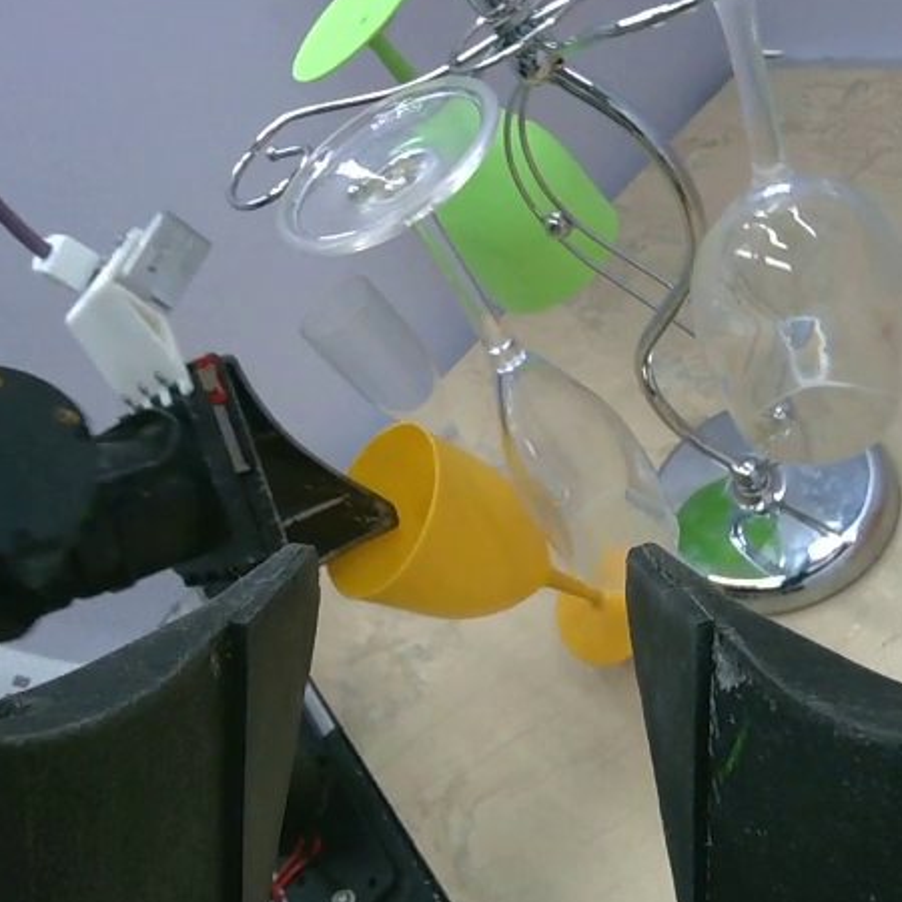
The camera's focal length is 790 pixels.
(1) How far would my fingertips travel in a straight line to get to the stem at 730,17?
Solution: 16.1 cm
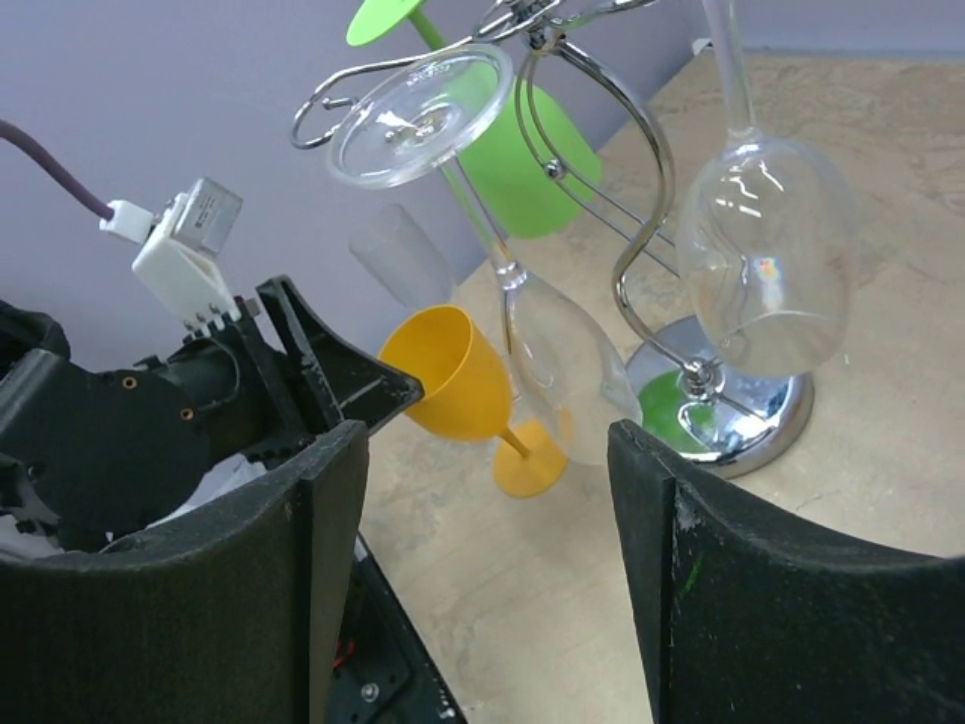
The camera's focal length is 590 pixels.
(2) How far would my fingertips travel in a straight line to get to the stem at 742,116?
Solution: 15.4 cm
